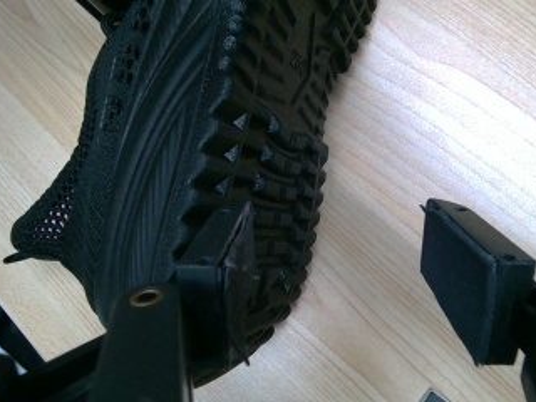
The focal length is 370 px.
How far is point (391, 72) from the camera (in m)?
0.179
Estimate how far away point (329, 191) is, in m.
0.175
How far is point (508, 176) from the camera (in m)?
0.165
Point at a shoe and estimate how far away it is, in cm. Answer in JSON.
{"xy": [215, 72], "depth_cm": 9.7}
